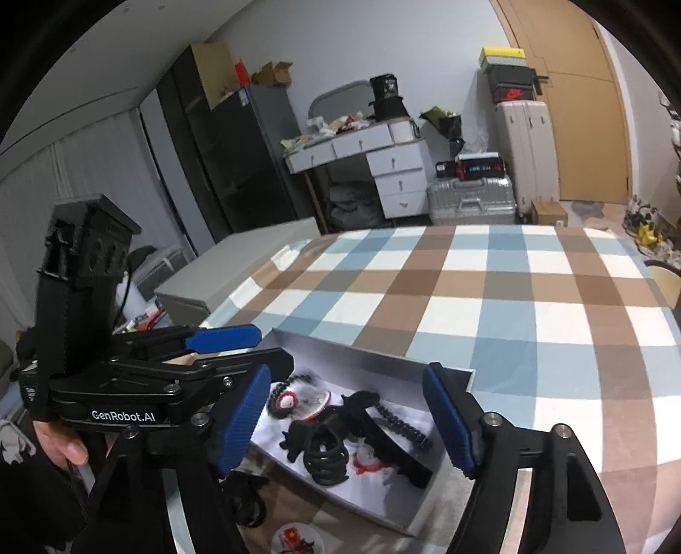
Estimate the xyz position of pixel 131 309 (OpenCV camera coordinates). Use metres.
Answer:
(-0.980, 0.059, 0.889)

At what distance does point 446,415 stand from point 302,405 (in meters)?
0.16

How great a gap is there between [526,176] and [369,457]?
154.9 cm

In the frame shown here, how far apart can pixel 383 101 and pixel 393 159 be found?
15.33 inches

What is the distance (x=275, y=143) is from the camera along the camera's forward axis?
1694mm

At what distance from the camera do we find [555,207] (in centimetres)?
98.5

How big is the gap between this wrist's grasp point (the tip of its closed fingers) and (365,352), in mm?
51

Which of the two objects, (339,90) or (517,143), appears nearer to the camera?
(517,143)

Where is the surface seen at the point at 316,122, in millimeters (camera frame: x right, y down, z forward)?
(-215, -1209, 1537)

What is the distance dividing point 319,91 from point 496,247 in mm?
2115

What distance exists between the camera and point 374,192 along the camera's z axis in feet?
5.99

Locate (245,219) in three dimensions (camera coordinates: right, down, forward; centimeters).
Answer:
(-94.7, -70.6, 223.1)

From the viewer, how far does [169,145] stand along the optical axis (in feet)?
6.62

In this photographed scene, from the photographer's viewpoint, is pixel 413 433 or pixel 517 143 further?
pixel 517 143

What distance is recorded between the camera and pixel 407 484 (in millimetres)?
141

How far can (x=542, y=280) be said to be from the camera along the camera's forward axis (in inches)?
10.25

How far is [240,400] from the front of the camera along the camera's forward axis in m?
0.08

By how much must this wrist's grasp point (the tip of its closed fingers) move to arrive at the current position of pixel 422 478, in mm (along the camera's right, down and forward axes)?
(47, 81, 6)

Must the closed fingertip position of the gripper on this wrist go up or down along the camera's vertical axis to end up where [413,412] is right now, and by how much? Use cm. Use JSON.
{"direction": "down", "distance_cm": 5.5}

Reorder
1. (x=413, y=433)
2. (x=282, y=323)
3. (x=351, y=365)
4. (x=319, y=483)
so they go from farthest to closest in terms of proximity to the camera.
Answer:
(x=282, y=323), (x=351, y=365), (x=413, y=433), (x=319, y=483)

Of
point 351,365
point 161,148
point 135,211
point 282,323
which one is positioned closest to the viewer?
point 351,365

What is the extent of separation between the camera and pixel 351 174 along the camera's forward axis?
200.4 cm

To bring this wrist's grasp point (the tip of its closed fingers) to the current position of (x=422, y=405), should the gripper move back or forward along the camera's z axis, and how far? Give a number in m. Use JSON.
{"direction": "forward", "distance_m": 0.053}

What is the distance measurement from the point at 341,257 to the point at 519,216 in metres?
1.32

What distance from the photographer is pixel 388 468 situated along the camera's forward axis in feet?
0.51

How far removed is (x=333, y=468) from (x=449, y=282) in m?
0.26
